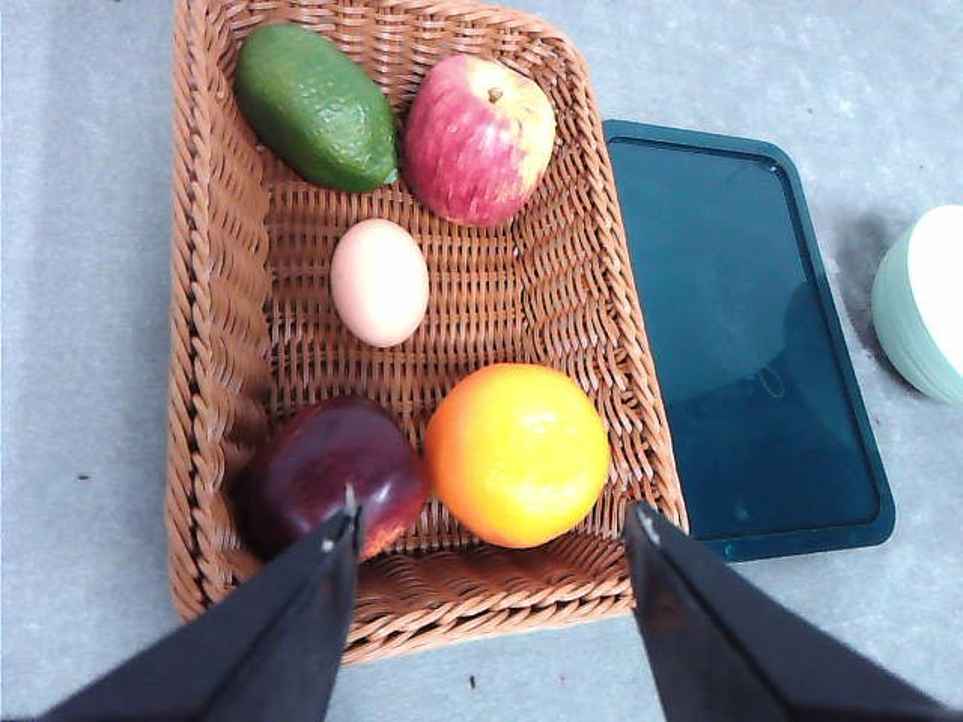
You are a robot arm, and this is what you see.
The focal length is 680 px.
Q: Can the hand, opened 0.03 m, get around the egg at (x=379, y=280)?
A: no
Q: I'd like to know the width of the apple at (x=479, y=139). No need to be exact.
A: 0.07 m
Q: From the camera, how far is the apple at (x=479, y=139)? No need to be exact.
A: 0.30 m
Q: Pick the nearer of the egg at (x=379, y=280) and the basket at (x=212, y=301).
A: the basket
